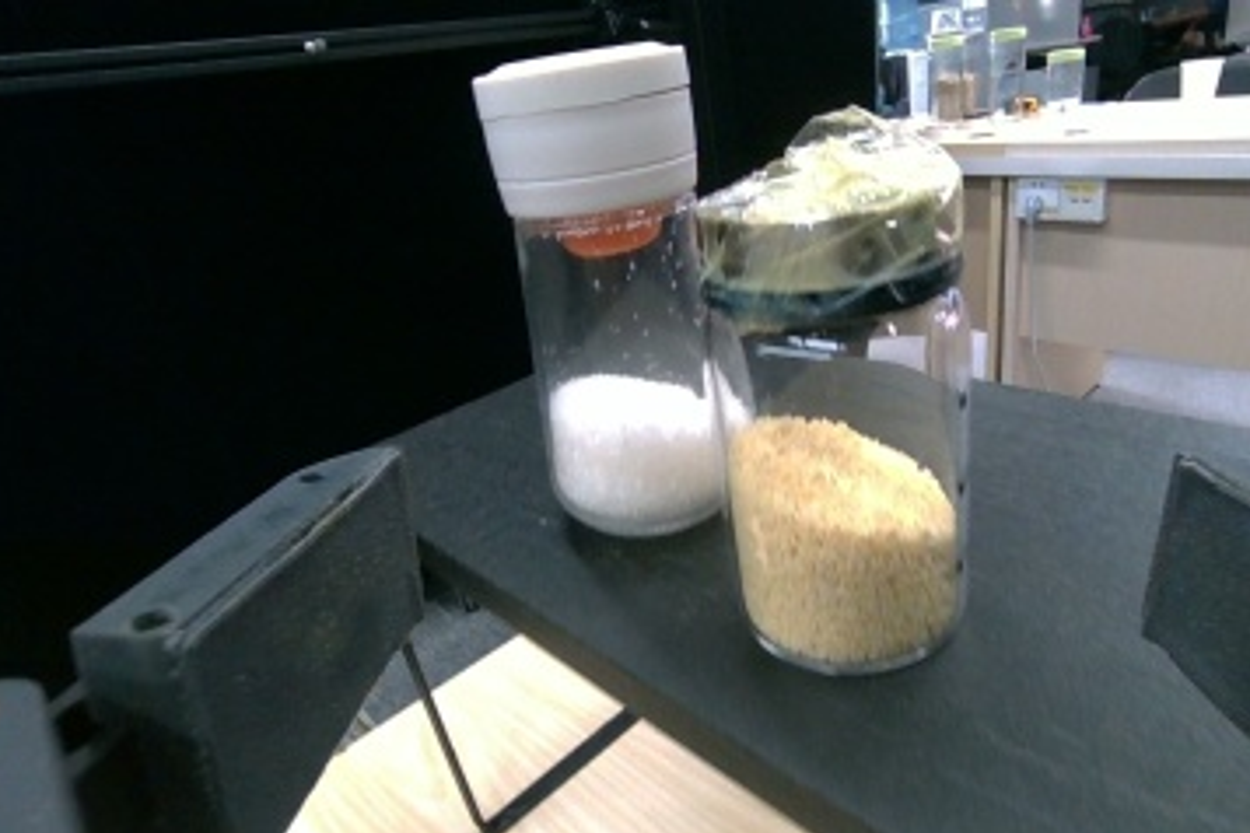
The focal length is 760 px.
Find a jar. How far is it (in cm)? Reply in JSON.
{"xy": [586, 113], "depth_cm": 18.8}
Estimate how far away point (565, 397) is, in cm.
22.5
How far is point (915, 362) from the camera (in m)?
0.151
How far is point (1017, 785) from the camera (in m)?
0.147
